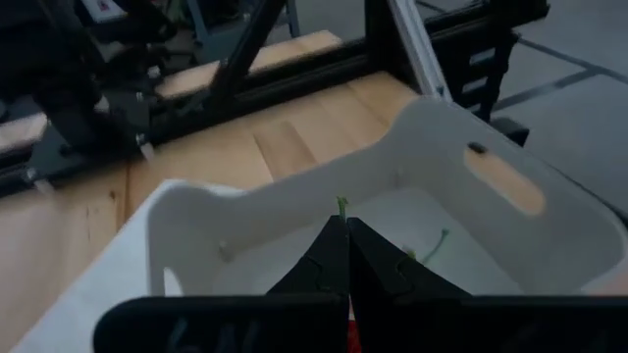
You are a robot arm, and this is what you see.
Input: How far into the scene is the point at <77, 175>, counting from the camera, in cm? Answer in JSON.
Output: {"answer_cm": 33.9}
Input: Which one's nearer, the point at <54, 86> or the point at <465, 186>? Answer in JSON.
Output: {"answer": "point at <465, 186>"}
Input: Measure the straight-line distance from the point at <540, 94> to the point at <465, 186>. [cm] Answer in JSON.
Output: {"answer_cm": 183.6}
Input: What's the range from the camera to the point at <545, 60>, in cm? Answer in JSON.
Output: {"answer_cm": 187.0}
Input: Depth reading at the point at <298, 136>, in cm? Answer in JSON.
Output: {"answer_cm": 34.5}
